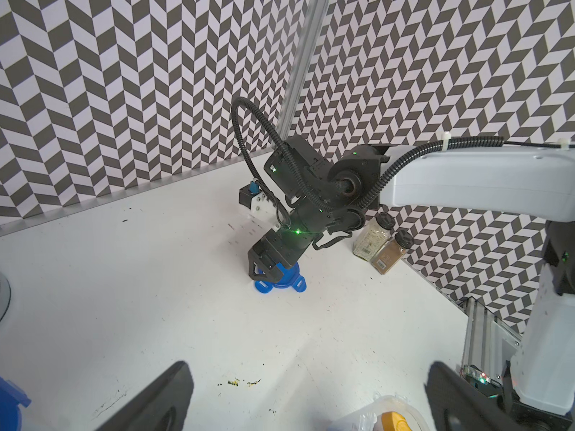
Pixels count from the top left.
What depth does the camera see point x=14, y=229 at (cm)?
38.1
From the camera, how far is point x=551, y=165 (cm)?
19.5
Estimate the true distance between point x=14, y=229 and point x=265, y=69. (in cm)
54.8
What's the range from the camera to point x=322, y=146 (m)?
0.726
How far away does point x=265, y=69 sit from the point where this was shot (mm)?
607
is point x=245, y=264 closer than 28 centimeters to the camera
no
